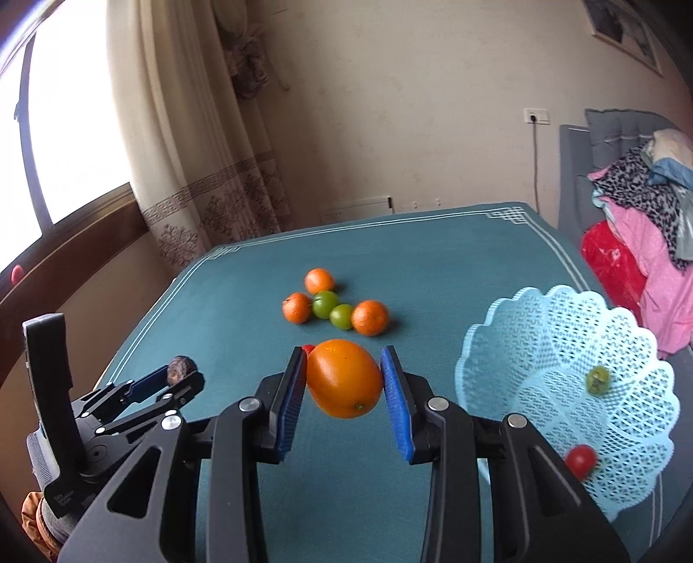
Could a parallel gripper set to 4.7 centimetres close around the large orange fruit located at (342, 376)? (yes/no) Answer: yes
